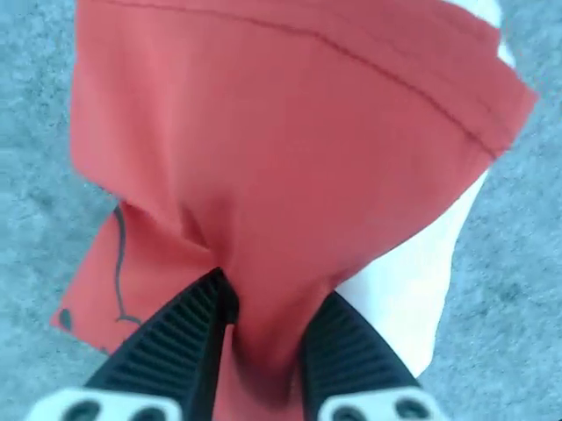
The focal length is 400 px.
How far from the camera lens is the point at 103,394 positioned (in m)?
0.073

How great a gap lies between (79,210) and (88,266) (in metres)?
0.031

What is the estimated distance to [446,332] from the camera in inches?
9.51

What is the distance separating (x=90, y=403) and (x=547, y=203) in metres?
0.243

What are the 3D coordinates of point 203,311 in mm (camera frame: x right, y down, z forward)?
(-19, 27, 104)

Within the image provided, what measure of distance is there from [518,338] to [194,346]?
0.229 meters

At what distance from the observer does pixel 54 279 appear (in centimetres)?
22.8

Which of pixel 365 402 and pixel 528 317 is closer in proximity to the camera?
pixel 365 402

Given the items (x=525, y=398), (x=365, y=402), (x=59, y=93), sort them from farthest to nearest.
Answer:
(x=525, y=398) → (x=59, y=93) → (x=365, y=402)

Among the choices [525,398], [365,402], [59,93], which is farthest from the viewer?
[525,398]

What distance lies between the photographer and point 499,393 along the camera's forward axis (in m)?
0.251

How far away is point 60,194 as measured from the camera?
0.218 metres

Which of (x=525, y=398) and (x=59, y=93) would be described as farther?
(x=525, y=398)

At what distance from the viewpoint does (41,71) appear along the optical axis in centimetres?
20.4

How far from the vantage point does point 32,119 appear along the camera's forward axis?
209 millimetres

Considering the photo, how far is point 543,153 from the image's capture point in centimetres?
21.8

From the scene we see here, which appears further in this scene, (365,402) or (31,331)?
(31,331)

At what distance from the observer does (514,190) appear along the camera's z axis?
22.2 cm

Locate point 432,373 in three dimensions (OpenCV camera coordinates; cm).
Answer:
(9.6, 10.3, 24.7)

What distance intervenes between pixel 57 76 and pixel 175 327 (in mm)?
169

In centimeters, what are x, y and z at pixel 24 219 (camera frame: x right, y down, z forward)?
(-14.0, 0.7, 22.1)

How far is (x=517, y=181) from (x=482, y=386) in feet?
0.426

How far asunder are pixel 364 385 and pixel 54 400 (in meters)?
0.059
